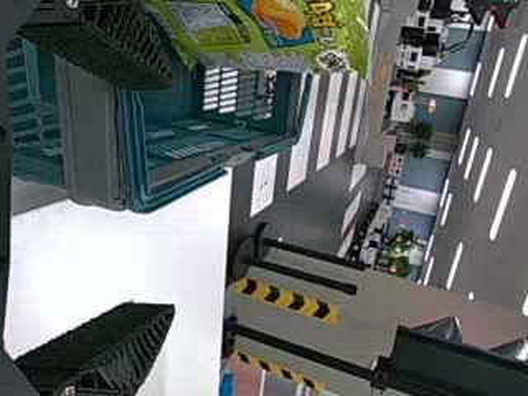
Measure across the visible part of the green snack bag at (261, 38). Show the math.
Actual size ~ 20.8 cm
Endpoints: (170, 38), (367, 38)
Apparent size = 367 - 170 = 197 px
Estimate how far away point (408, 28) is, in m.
8.174
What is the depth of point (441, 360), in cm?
163.4
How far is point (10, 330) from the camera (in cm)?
32.2
